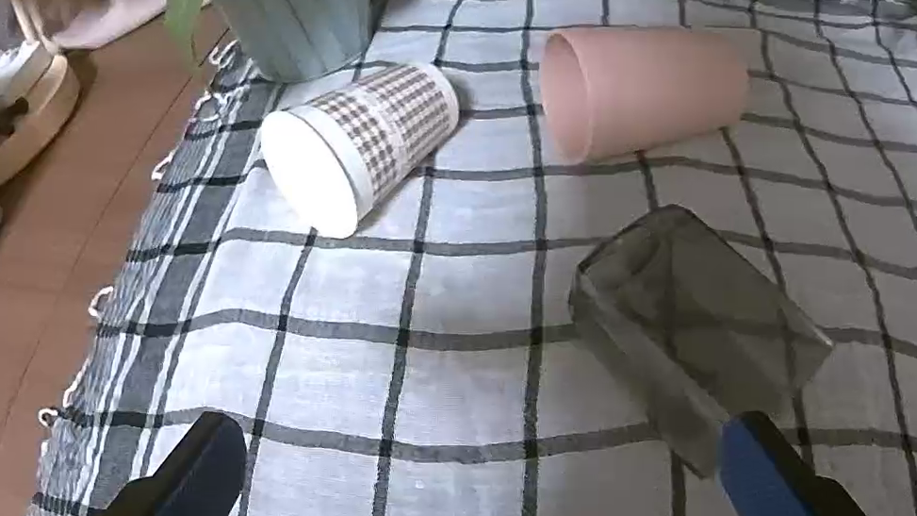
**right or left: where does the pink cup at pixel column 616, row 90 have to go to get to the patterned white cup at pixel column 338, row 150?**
left

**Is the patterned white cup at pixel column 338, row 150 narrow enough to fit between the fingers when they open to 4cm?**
no

